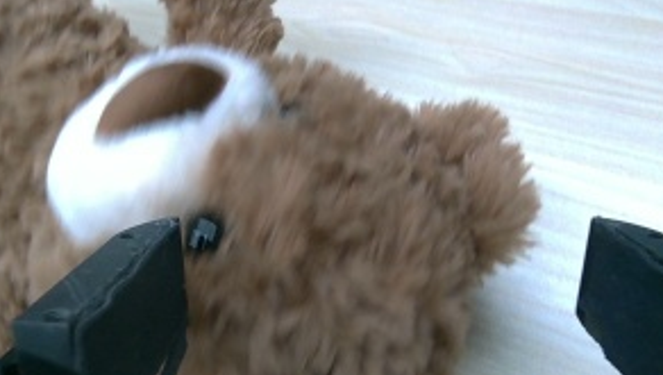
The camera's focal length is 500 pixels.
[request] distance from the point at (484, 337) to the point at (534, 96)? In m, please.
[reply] 0.125 meters
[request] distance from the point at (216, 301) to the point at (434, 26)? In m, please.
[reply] 0.234 meters
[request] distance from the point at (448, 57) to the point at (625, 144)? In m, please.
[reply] 0.100 meters
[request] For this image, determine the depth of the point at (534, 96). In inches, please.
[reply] 9.7 inches
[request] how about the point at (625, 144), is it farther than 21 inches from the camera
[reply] no
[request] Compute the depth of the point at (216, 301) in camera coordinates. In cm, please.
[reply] 10.1 centimeters
